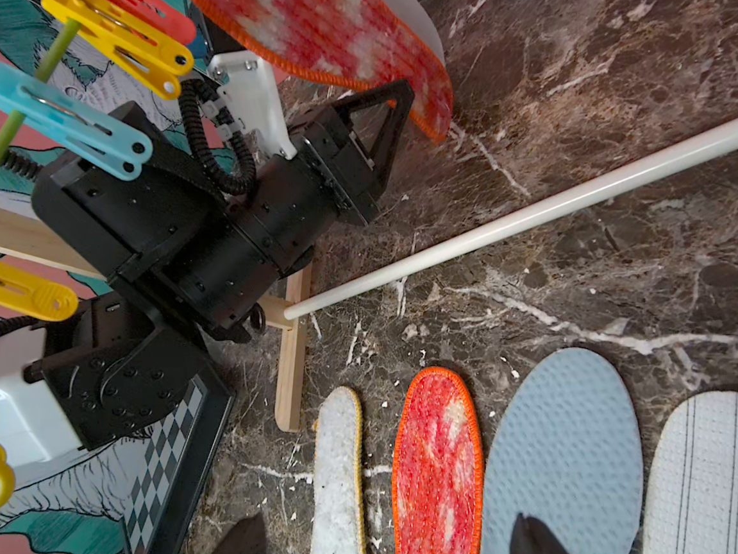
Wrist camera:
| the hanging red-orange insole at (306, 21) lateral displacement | left: 1.9 inches |
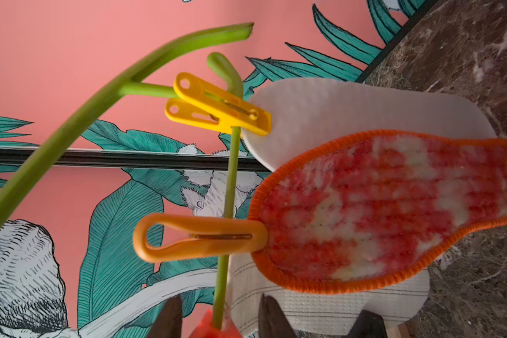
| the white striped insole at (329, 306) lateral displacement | right: 3.3 inches |
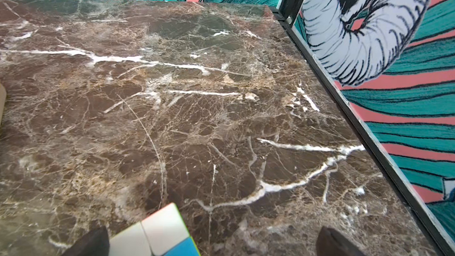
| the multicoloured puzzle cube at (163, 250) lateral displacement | left: 0.9 inches |
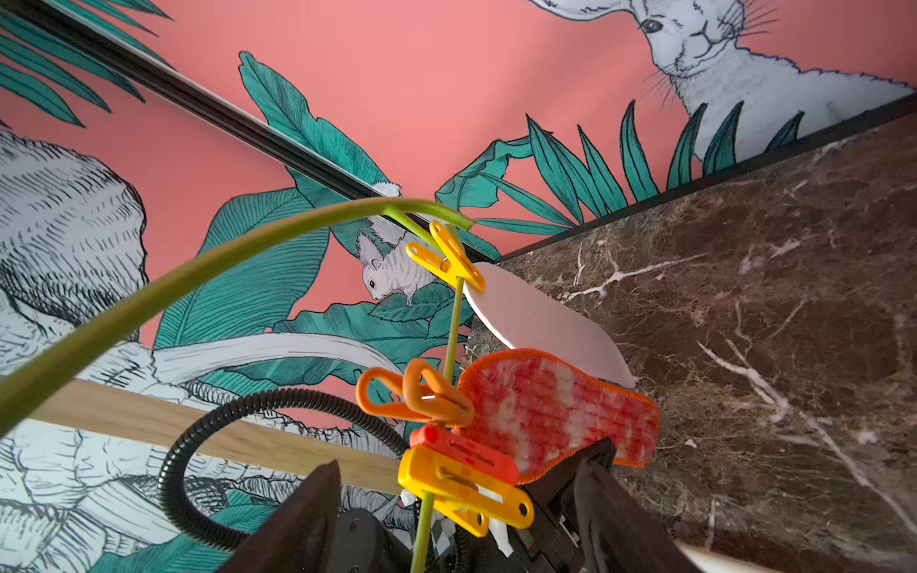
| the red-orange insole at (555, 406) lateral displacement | right: 2.6 inches |
